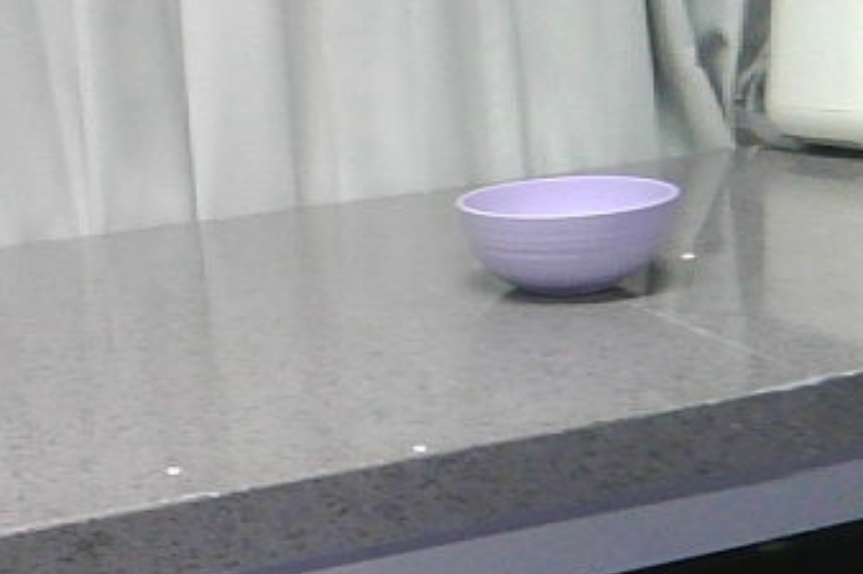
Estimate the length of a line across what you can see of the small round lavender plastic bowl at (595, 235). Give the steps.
Actual span ≈ 11.5 cm
Edges: (471, 235), (667, 235)
Span in the image = 667 - 471 = 196 px
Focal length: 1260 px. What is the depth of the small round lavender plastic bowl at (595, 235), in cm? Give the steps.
Distance = focal length · actual span / span in the image = 1260 · 11.5 / 196 = 73.9 cm
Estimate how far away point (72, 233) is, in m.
1.140
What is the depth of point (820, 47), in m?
1.146
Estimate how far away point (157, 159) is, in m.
1.134
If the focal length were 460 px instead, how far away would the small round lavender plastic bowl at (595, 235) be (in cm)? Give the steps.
Distance = focal length · actual span / span in the image = 460 · 11.5 / 196 = 27.0 cm
